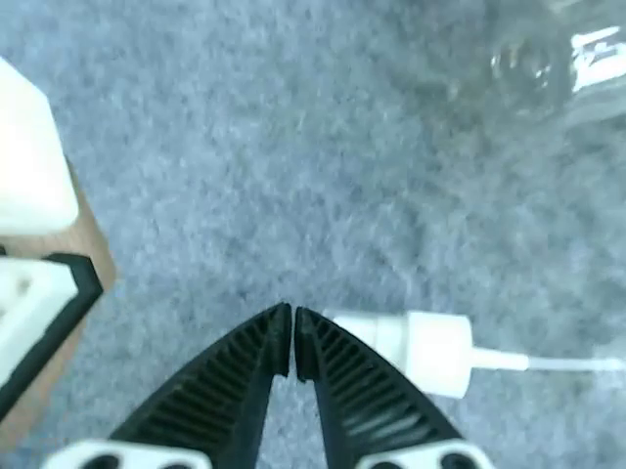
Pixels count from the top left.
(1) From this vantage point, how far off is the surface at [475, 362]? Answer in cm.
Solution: 13.2
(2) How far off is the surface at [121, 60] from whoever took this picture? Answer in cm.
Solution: 15.3
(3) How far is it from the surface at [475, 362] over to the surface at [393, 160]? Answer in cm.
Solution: 6.8
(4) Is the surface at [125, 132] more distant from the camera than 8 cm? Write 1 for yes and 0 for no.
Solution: 1
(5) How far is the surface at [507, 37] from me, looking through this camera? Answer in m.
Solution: 0.156
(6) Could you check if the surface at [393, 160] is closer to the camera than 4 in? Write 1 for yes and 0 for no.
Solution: 0
